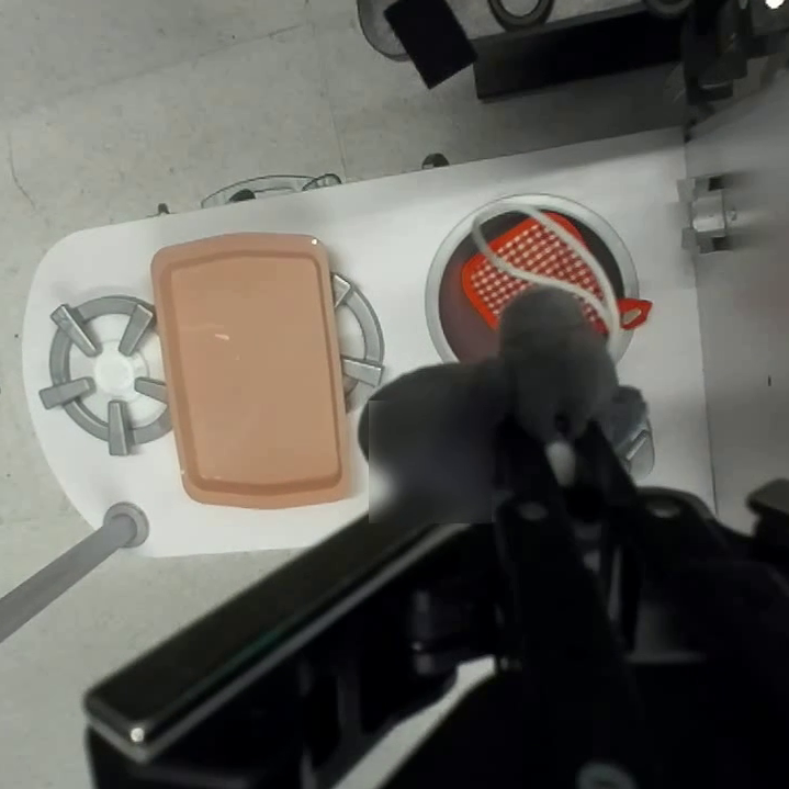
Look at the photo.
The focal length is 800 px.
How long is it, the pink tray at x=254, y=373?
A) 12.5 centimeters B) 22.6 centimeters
B
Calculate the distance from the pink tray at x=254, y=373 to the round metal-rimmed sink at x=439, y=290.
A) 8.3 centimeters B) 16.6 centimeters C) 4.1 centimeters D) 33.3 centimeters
B
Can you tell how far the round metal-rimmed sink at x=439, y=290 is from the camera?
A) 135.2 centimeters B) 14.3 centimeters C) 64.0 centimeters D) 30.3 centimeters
C
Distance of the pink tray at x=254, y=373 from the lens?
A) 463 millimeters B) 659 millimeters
B
